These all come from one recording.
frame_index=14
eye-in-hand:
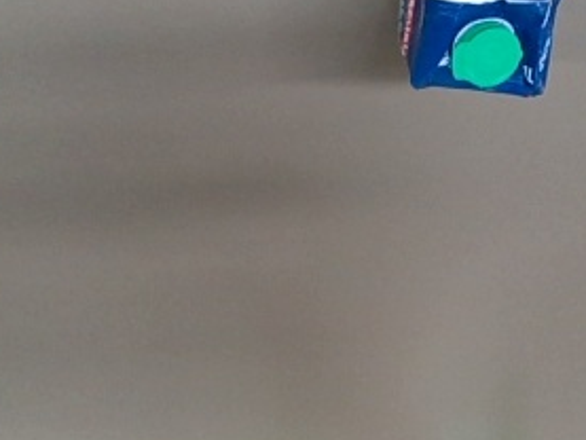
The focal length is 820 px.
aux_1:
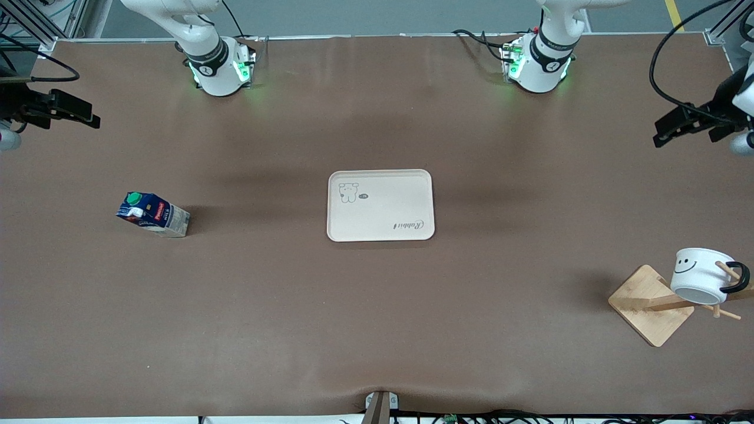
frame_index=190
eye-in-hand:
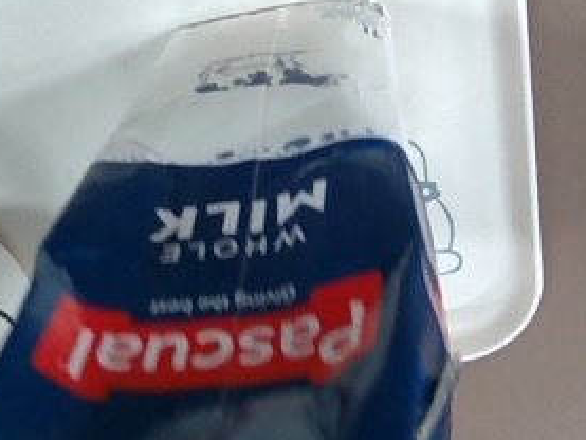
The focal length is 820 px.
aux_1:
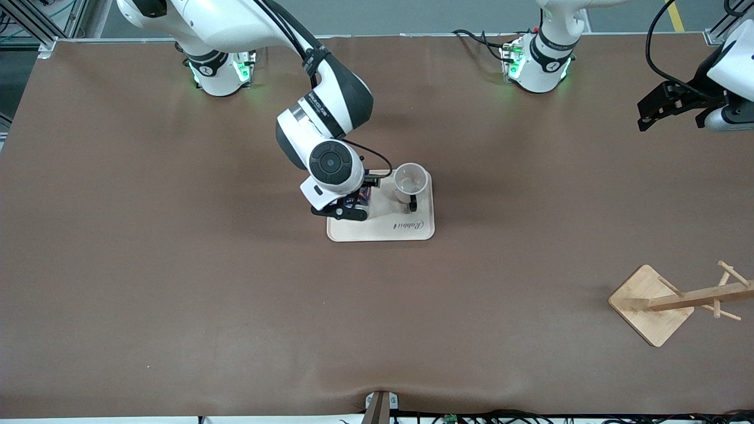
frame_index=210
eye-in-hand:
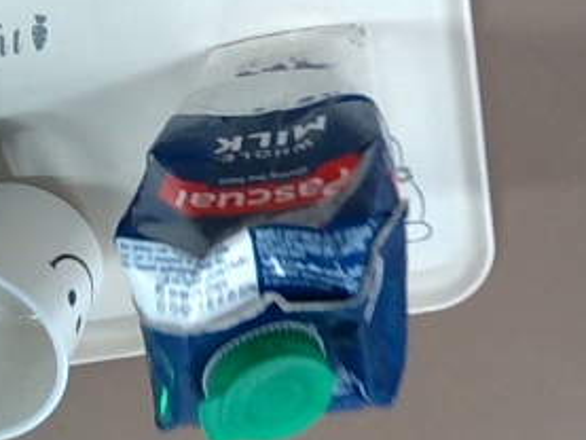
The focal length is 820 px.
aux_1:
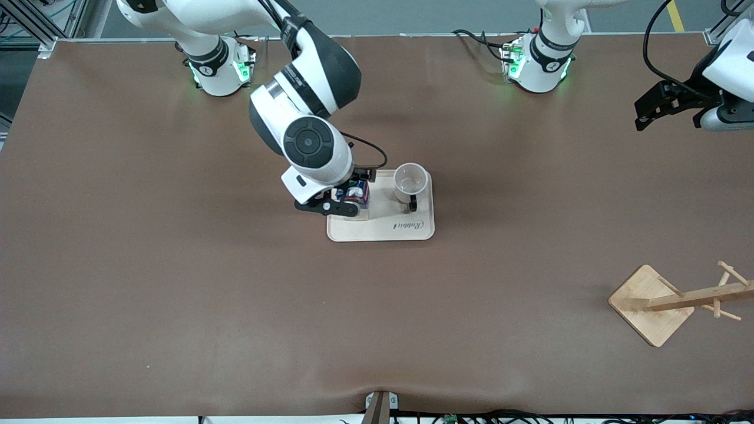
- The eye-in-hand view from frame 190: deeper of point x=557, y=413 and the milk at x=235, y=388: Point x=557, y=413.
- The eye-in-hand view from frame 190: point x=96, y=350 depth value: 11.6cm.
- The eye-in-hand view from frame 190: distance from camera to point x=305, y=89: 18.6cm.
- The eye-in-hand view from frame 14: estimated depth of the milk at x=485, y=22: 37.6cm.
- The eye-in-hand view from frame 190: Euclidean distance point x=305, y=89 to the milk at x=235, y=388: 9.5cm.
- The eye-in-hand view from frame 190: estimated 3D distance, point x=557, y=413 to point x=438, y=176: 13.6cm.
